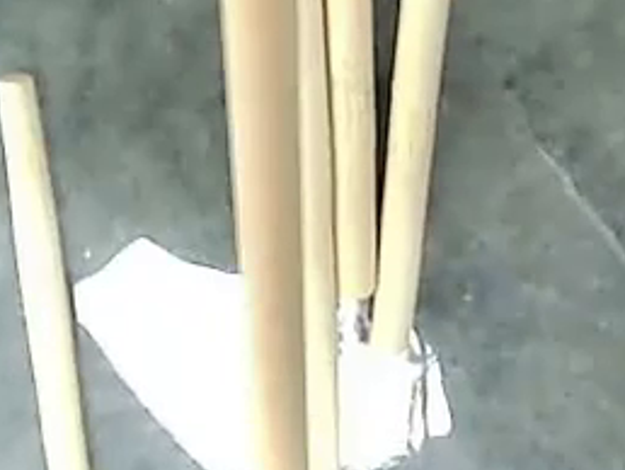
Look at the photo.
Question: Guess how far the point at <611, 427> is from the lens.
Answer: Relative to the camera, the point at <611, 427> sits at a depth of 16.3 centimetres.

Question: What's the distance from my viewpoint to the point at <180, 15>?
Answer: From the look of it, the point at <180, 15> is 13.8 centimetres from the camera.

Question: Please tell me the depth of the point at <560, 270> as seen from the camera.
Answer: Along the camera's viewing axis, the point at <560, 270> is 15.3 centimetres out.

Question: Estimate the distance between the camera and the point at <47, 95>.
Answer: Along the camera's viewing axis, the point at <47, 95> is 14.1 centimetres out.

